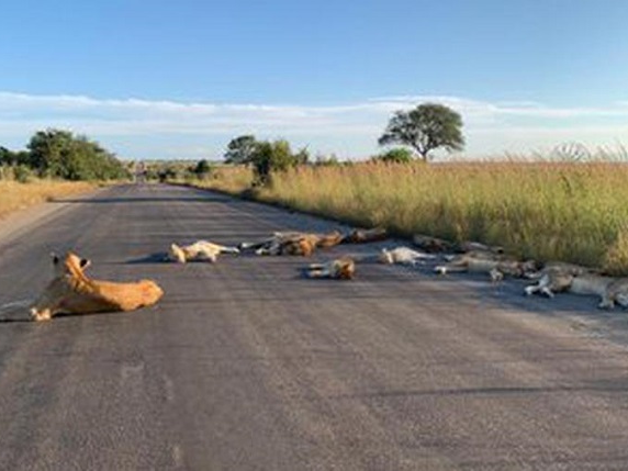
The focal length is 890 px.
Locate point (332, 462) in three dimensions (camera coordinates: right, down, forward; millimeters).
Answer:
(92, 1160, 4559)

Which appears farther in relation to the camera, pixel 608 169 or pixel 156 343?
pixel 608 169

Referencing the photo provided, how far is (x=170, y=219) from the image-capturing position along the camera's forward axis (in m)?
26.4

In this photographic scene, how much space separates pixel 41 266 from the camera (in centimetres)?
1379

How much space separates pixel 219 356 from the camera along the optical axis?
701 cm

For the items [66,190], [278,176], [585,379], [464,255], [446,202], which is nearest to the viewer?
[585,379]

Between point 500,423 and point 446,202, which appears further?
point 446,202

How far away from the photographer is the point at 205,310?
919 cm

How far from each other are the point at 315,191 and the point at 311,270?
817 inches

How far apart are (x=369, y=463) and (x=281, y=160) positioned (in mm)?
49117

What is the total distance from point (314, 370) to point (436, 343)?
1.33 m

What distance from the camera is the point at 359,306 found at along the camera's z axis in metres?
9.25

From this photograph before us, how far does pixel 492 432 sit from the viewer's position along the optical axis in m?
4.99

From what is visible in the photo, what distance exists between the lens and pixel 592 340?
741cm

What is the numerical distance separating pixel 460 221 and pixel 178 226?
806 cm

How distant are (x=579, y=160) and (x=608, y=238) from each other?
484 cm

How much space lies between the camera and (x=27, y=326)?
8.44 m

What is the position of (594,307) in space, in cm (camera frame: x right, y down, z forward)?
(283, 73, 904)

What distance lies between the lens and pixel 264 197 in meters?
41.6

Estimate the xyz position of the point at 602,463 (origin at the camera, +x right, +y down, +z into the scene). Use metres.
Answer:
(1.44, 1.14, 4.46)

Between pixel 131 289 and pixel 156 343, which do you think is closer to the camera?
pixel 156 343

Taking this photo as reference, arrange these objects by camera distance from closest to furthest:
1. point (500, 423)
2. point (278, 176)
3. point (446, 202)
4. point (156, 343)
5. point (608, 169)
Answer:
point (500, 423), point (156, 343), point (608, 169), point (446, 202), point (278, 176)

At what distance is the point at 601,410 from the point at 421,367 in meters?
1.48
